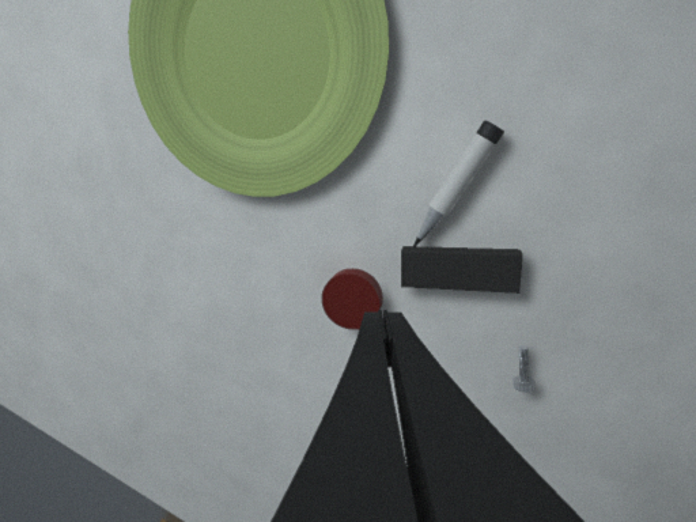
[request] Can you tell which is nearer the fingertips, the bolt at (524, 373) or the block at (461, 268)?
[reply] The block is the nearer one.
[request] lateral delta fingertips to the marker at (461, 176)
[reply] Looks like 8.3 centimeters right.
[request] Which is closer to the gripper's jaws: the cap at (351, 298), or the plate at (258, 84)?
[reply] The cap.
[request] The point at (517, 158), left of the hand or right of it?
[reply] For the point at (517, 158), it's right.
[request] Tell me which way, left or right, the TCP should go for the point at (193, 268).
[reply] Left for the point at (193, 268).
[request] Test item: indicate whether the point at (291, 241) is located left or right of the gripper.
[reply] The answer is left.
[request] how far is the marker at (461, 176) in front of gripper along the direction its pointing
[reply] I'd say 22.3 centimeters.
